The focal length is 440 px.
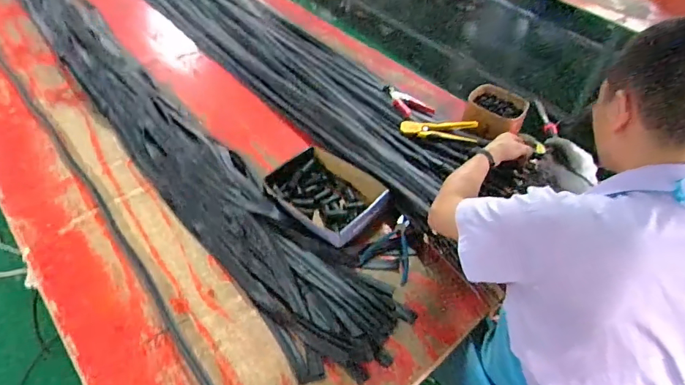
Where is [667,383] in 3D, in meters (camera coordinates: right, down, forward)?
(0.464, 0.273, 0.624)

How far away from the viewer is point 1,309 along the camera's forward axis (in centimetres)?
160.8

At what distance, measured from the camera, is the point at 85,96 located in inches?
52.51

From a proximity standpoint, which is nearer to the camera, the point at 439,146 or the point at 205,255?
the point at 205,255

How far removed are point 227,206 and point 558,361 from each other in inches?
29.14

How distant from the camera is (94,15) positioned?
5.334 ft

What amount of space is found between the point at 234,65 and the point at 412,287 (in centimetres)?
102.7

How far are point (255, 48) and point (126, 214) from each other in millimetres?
782

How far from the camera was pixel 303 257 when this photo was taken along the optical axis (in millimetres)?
931

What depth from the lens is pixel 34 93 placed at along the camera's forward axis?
1332 millimetres

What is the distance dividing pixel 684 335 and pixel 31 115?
156.8cm

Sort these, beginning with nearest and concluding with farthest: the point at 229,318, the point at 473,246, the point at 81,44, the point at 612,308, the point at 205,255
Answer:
the point at 612,308
the point at 473,246
the point at 229,318
the point at 205,255
the point at 81,44

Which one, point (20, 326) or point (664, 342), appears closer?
point (664, 342)

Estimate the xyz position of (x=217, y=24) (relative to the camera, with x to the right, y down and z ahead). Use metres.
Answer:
(-0.465, -0.626, 1.633)

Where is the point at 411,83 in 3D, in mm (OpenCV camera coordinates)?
(239, -376, 1514)

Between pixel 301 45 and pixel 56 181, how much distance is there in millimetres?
878

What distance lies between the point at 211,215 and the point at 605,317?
80.1 cm

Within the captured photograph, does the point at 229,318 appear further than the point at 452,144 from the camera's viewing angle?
No

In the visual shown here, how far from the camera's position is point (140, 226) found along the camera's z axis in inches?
40.03

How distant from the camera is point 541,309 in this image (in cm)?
63.3

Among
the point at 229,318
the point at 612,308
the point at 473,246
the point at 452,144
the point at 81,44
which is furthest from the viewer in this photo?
the point at 81,44

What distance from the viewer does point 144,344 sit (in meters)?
0.82

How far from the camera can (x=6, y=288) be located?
163.7 cm
